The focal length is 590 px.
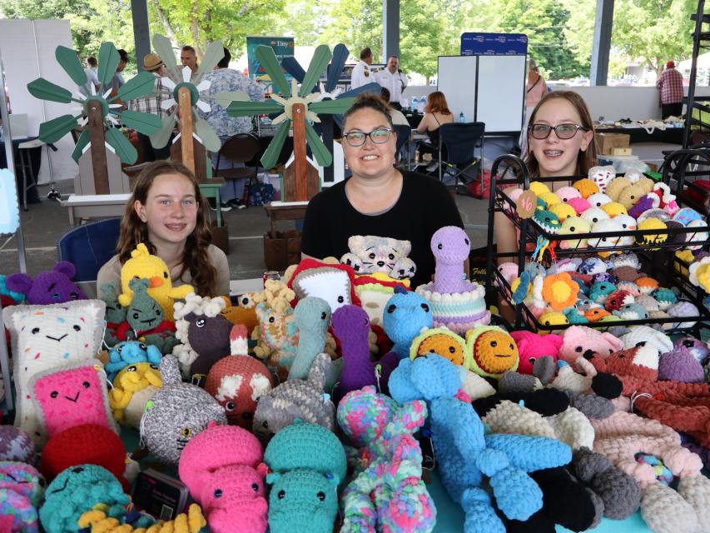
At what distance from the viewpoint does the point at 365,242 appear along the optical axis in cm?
157

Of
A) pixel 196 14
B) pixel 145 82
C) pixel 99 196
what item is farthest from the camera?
pixel 196 14

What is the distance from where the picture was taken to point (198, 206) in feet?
5.81

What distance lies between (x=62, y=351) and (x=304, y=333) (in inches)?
15.4

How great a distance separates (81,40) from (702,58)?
1557cm

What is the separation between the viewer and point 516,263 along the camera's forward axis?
148cm

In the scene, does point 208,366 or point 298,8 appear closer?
point 208,366

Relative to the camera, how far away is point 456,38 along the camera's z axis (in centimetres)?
1665

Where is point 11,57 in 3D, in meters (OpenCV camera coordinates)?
(-4.20, -2.55, 7.26)

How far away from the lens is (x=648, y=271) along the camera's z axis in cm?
144

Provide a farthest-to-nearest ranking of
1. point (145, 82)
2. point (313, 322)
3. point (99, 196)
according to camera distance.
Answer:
1. point (99, 196)
2. point (145, 82)
3. point (313, 322)

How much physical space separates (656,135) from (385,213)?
733 centimetres

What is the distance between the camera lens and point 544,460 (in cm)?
72

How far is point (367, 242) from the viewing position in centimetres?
157

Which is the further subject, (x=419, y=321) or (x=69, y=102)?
(x=69, y=102)

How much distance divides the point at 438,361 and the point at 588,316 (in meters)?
0.50

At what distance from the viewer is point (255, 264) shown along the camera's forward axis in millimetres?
4086

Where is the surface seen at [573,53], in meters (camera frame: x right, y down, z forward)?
(6.76, -6.59, 18.05)

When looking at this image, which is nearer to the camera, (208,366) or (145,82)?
(208,366)

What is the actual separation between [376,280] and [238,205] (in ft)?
16.2

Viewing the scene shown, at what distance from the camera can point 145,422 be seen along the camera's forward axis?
87 centimetres

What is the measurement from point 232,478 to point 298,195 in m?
2.55

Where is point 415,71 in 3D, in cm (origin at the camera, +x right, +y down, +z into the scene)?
(178, -571, 1715)
